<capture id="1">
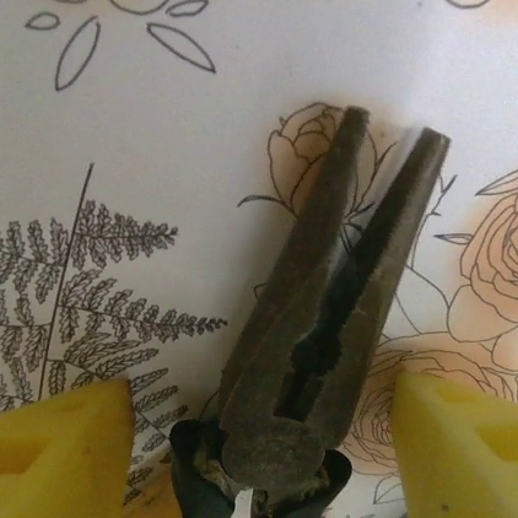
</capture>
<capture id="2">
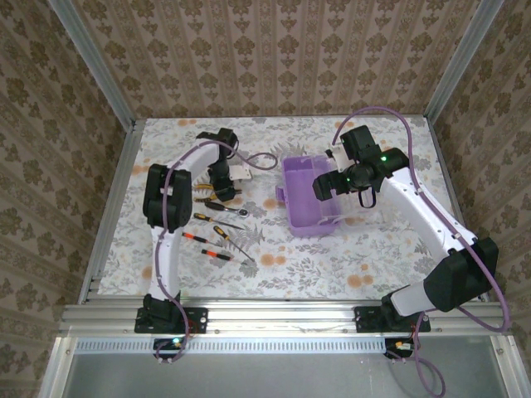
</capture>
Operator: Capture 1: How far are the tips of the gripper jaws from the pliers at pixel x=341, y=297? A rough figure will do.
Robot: Close to 3 centimetres.
